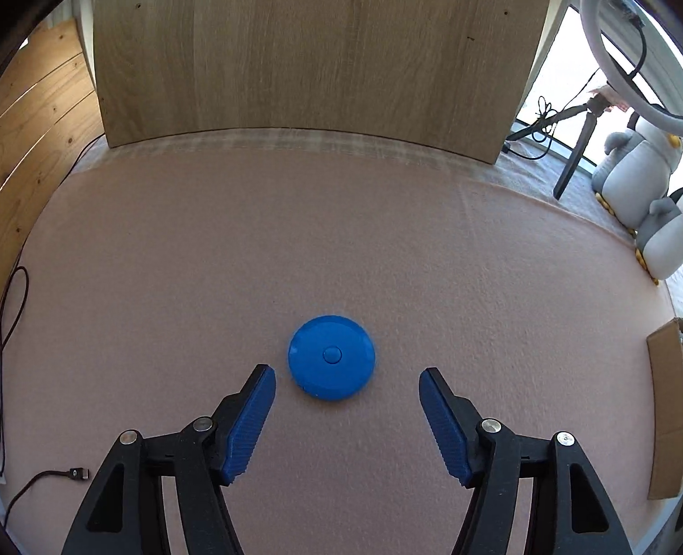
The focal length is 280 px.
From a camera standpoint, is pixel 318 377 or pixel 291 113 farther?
pixel 291 113

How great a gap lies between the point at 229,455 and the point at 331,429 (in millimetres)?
93

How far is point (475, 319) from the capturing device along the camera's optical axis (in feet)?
0.61

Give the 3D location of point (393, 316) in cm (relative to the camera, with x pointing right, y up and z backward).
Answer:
(3.5, -2.6, -18.1)

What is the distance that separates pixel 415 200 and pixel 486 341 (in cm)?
13.9

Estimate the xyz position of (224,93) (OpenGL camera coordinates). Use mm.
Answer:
(-135, 215, -246)

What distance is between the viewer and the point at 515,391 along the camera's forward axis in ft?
0.52

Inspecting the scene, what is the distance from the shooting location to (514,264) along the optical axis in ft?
0.71

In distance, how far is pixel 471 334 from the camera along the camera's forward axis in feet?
0.59

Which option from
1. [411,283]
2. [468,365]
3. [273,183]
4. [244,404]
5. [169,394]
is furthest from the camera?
[273,183]

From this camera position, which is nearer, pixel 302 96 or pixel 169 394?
pixel 169 394

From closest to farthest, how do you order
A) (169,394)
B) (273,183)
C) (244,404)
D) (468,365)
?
(244,404) → (169,394) → (468,365) → (273,183)

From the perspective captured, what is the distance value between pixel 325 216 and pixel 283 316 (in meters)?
0.09

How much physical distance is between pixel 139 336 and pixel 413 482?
205 millimetres

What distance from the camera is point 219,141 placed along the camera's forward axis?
269 millimetres

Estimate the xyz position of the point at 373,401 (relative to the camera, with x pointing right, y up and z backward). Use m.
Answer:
(0.019, -0.073, -0.151)

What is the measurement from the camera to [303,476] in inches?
4.91

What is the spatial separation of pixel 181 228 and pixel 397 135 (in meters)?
0.25

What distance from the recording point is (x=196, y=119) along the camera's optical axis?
26.6 cm

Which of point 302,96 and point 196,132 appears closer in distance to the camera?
point 302,96

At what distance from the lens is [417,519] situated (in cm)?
11.3

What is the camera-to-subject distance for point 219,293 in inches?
6.96

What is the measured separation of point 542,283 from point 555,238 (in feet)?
0.29
